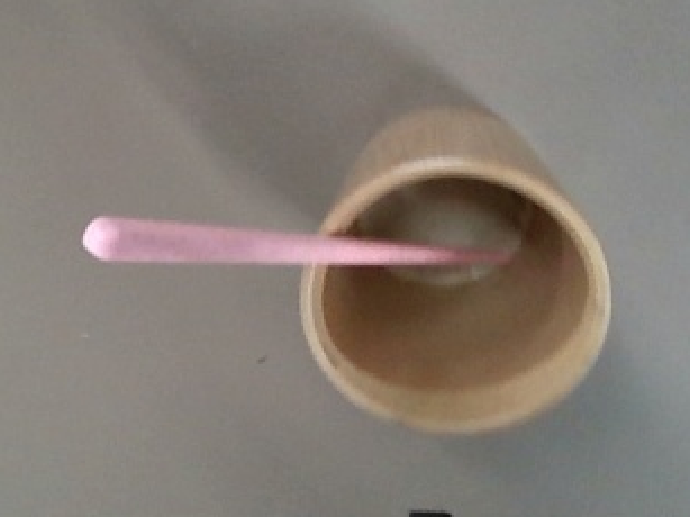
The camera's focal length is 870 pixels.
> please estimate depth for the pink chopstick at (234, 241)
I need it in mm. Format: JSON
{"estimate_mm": 195}
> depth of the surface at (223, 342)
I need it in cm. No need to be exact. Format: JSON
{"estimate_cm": 39}
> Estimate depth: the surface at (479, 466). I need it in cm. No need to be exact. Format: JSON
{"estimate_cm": 39}
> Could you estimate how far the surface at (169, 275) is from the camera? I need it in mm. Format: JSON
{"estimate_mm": 379}
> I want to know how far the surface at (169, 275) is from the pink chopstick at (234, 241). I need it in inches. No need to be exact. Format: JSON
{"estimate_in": 8}
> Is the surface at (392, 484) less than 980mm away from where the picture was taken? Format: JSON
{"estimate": true}
